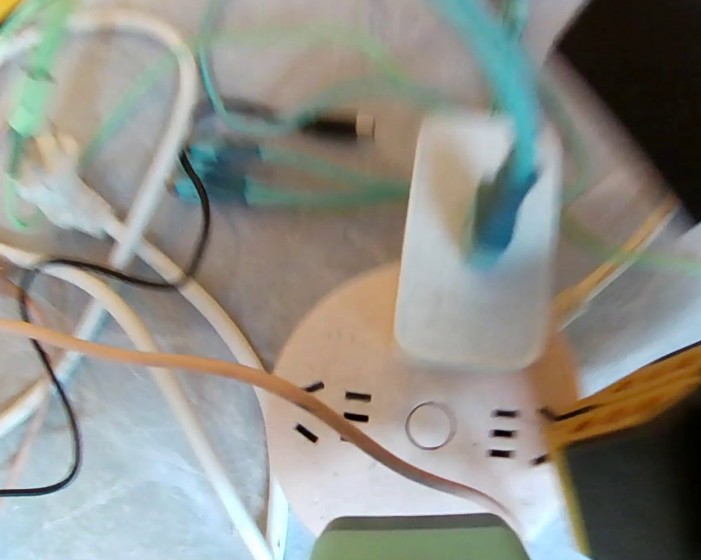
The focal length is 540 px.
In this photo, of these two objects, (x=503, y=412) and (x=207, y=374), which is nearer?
(x=503, y=412)

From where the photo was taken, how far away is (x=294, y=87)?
0.211 meters

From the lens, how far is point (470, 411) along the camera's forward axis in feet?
0.512

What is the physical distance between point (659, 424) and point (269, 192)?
0.496 feet

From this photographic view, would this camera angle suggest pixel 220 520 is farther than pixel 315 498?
Yes

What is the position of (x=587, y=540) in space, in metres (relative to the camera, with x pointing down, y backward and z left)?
(0.066, -0.116, -0.059)

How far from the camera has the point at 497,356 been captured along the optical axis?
0.348ft

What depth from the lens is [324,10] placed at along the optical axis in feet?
0.710

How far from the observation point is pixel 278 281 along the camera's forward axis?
7.84 inches

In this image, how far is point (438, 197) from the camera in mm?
112

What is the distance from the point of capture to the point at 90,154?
21.6 cm

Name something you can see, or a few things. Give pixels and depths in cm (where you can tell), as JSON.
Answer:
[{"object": "teal connector", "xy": [496, 224]}, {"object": "round socket", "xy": [431, 425], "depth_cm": 15.7}, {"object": "tan cord", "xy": [134, 356]}, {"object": "white adapter", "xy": [476, 271], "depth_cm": 10.9}]

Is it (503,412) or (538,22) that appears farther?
(538,22)

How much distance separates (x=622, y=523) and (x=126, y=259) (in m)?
0.185

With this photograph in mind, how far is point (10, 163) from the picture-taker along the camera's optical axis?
172mm

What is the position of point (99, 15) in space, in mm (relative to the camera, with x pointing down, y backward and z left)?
(-133, -221, 128)

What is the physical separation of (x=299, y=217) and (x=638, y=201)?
13.3 cm

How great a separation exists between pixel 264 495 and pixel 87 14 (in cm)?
24.2
